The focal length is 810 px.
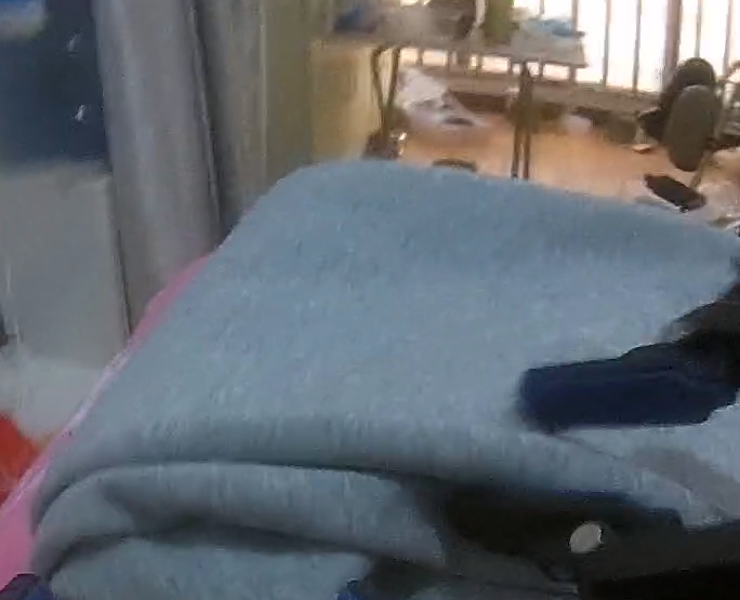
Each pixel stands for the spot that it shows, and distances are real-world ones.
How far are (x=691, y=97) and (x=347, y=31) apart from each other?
0.86m

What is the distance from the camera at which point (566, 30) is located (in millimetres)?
1875

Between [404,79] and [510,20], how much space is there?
3.100 ft

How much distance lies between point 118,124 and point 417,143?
1.41 m

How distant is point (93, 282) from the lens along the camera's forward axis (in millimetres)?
1306

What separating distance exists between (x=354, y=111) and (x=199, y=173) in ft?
2.56

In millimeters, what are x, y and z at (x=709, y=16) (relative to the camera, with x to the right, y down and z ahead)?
(1252, -1026, 2603)

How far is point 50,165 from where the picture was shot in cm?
124.7

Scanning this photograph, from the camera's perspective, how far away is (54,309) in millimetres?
1328

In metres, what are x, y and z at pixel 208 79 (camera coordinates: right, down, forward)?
(-0.258, -0.375, 1.303)

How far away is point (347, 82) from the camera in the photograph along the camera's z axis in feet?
6.35

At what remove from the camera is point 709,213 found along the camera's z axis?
200.8cm

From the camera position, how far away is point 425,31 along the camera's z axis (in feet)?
5.71

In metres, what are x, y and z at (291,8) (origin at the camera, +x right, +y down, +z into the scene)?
(-0.139, -0.602, 1.583)

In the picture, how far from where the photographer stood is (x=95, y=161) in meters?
1.24

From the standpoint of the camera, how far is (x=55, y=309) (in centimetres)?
132.9
